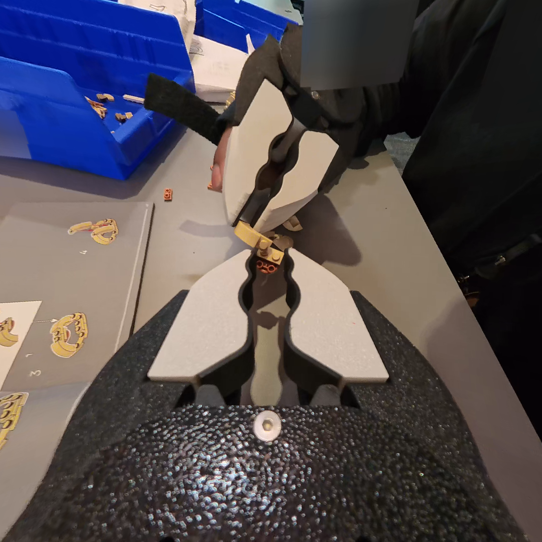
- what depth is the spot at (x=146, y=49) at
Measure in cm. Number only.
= 30.8
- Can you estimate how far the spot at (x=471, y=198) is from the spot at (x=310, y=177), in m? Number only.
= 0.192
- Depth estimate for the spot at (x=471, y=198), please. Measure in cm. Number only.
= 22.8
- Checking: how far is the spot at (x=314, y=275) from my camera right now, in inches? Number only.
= 4.1
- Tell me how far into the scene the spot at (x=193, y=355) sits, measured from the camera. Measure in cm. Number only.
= 6.8
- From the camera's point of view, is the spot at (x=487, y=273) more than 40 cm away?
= No
